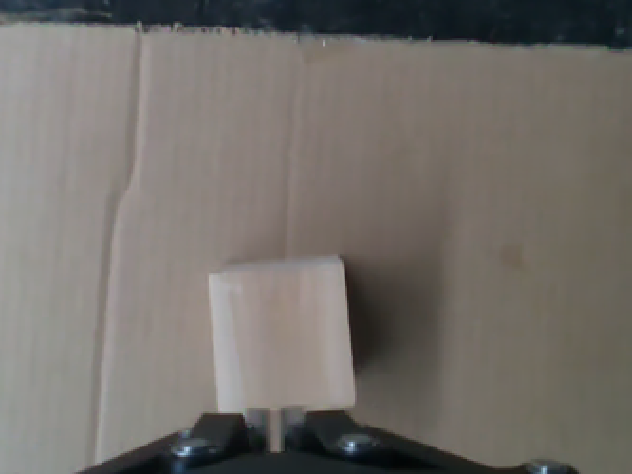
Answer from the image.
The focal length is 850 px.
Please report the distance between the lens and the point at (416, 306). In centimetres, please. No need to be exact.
42 centimetres
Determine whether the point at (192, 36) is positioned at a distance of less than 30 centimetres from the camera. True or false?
false
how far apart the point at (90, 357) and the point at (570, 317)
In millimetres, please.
236 millimetres
